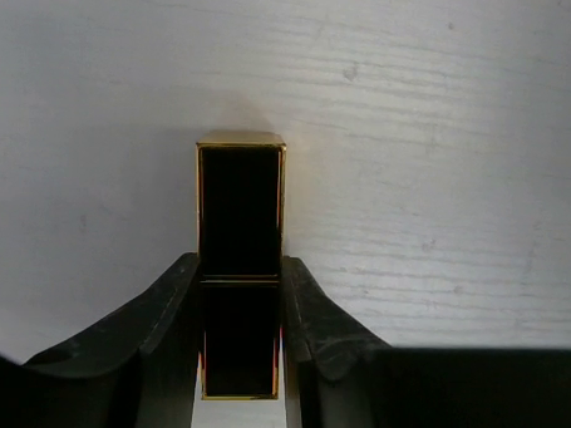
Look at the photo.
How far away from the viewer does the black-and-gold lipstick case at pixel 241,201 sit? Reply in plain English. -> The estimated depth of the black-and-gold lipstick case at pixel 241,201 from the camera is 12.7 cm.
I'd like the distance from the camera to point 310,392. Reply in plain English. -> The camera sees point 310,392 at a depth of 5.7 cm.
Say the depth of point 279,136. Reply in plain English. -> From the viewpoint of this photo, point 279,136 is 14.4 cm away.
